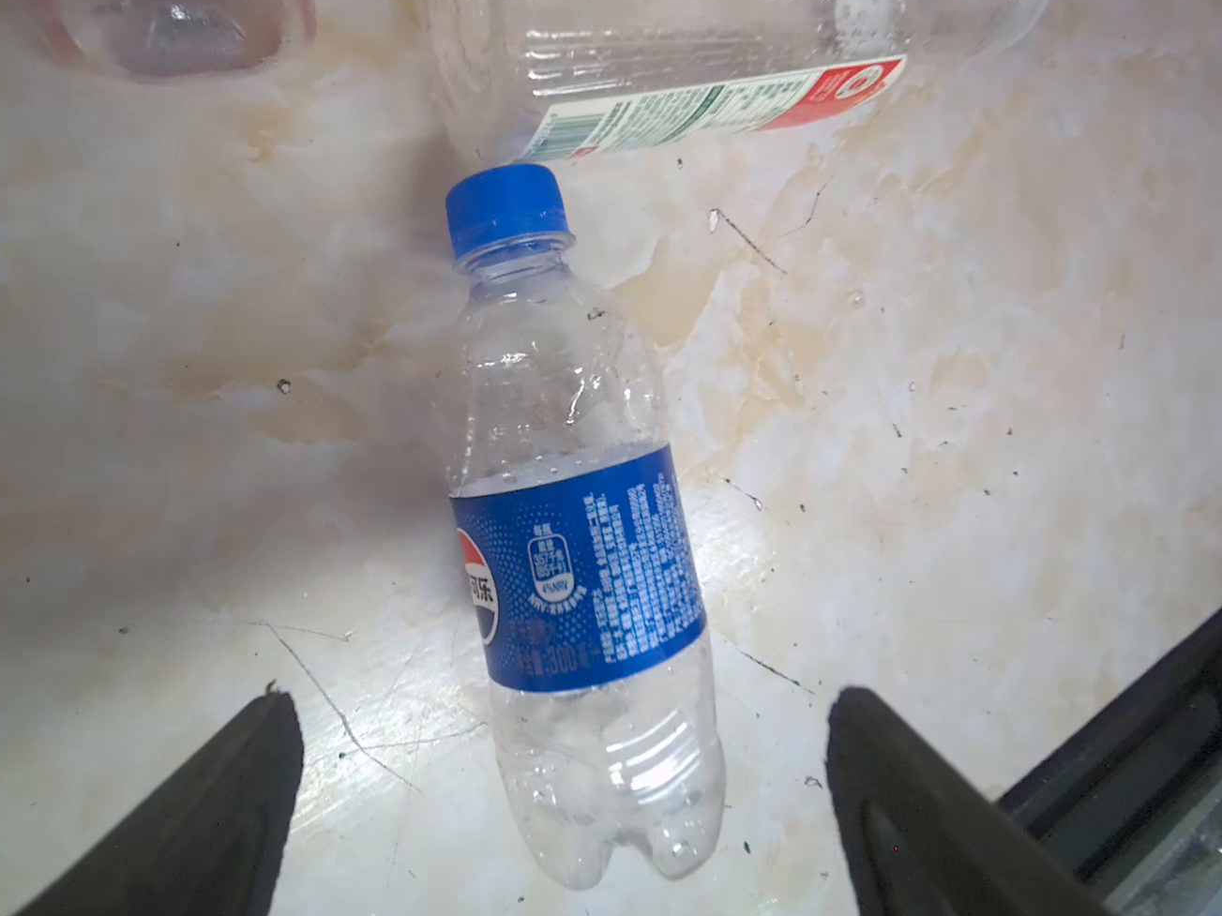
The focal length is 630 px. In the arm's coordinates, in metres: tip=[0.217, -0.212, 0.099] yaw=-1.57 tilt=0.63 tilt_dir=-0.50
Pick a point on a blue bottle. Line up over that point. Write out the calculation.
Blue bottle: pixel (579, 578)
Where the gripper would land: (482, 634)
Error right in the image ~ 0.017 m
Error up in the image ~ 0.014 m
Image right, in the arm's axes = (cos(yaw), sin(yaw)) = (cos(-1.57), sin(-1.57)) = (0.001, -1.000)
Image up, in the arm's axes = (-sin(yaw), cos(yaw)) = (1.000, 0.001)
Move = error right * image right + error up * image up = 0.017 * (0.001, -1.000) + 0.014 * (1.000, 0.001) = (0.014, -0.017) m
Goal = tip + move = (0.217, -0.212) + (0.014, -0.017) = (0.231, -0.229) m
Distance to move = sqrt(0.014**2 + (-0.017)**2) = 0.022 m
Lined up to begin with (within 0.02 m)? 0.022 >= 0.02, so no
